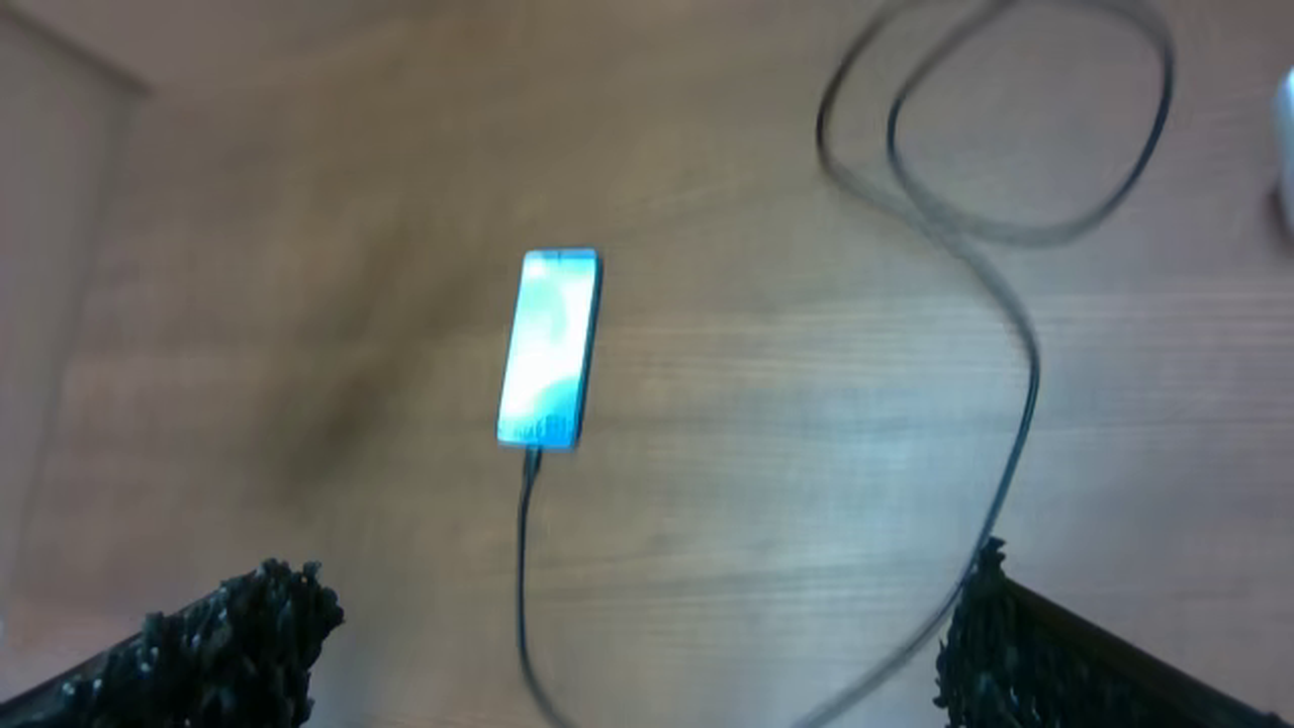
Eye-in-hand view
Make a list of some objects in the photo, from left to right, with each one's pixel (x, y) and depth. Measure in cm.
1. smartphone: [559, 296]; 54.5 cm
2. black cable: [951, 229]; 43.9 cm

